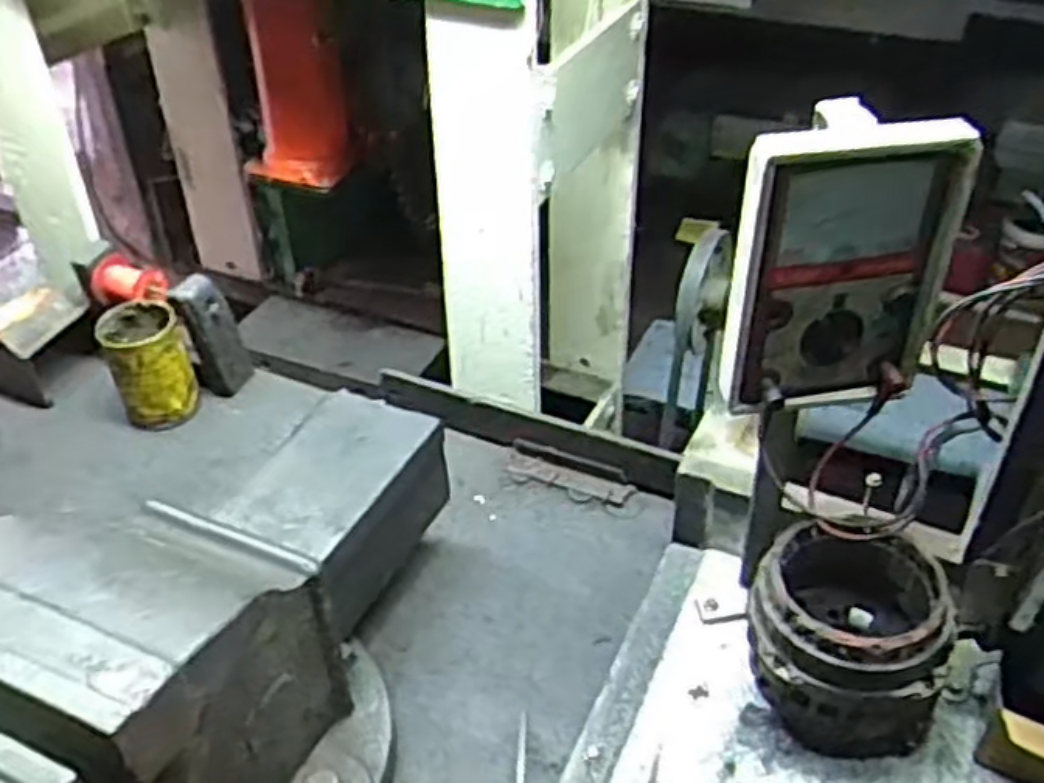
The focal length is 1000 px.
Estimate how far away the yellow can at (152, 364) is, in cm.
102.3
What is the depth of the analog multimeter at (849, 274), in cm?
59.2
